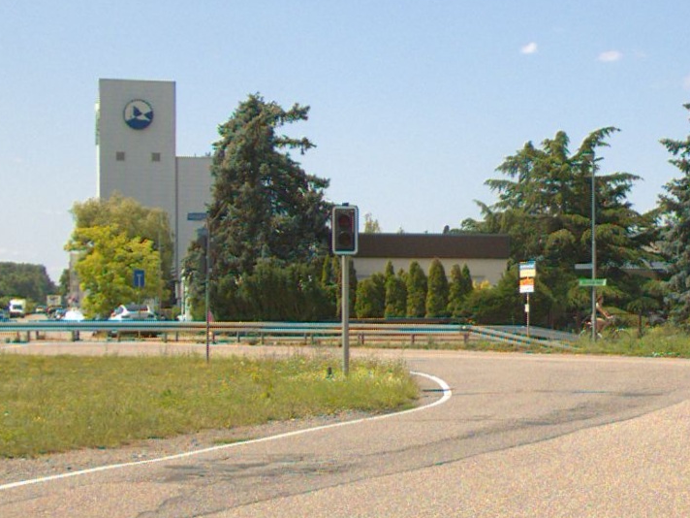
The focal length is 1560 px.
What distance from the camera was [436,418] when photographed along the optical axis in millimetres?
19585

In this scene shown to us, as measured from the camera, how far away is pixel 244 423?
19311 millimetres

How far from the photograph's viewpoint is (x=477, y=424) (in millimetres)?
18452

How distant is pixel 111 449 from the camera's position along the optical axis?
54.1ft

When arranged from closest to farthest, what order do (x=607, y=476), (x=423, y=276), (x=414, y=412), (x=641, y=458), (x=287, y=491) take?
(x=287, y=491), (x=607, y=476), (x=641, y=458), (x=414, y=412), (x=423, y=276)

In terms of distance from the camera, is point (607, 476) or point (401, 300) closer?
point (607, 476)

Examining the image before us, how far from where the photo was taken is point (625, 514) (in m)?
10.8

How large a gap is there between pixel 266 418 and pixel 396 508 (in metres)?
8.55

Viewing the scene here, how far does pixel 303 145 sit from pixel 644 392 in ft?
157

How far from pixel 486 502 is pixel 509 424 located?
22.6 ft

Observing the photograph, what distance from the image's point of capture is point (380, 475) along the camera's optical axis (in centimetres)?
1330

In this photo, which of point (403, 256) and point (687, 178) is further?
point (403, 256)

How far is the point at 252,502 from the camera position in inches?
455

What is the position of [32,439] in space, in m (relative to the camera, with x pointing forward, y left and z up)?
(16.49, 3.12, -1.76)

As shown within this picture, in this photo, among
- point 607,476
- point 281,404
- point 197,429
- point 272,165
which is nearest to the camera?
point 607,476

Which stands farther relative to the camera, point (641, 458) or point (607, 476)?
point (641, 458)

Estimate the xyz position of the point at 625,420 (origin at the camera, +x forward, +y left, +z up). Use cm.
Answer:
(1852, -334, -185)

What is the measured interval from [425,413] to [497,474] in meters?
7.26

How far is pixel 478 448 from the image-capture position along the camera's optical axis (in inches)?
611

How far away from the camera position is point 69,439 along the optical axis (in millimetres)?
16760

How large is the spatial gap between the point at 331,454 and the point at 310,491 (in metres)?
3.08

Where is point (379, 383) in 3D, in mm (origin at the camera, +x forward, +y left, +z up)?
(24501, -529, -1843)

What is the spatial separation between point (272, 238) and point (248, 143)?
4.14m
